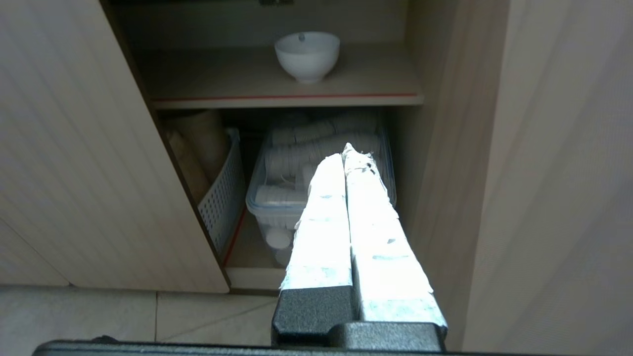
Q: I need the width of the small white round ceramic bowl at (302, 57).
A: about 10.3 cm
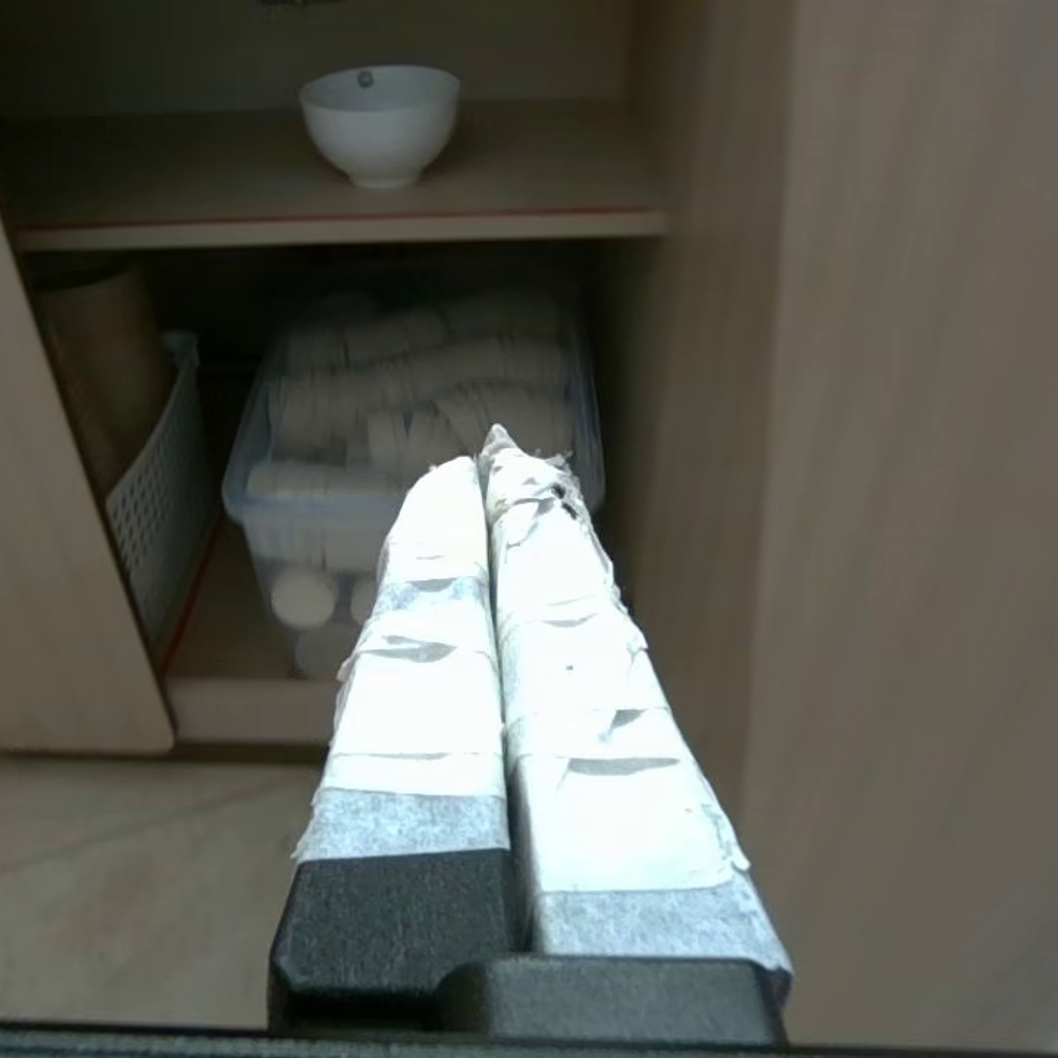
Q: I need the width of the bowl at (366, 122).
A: about 10.1 cm
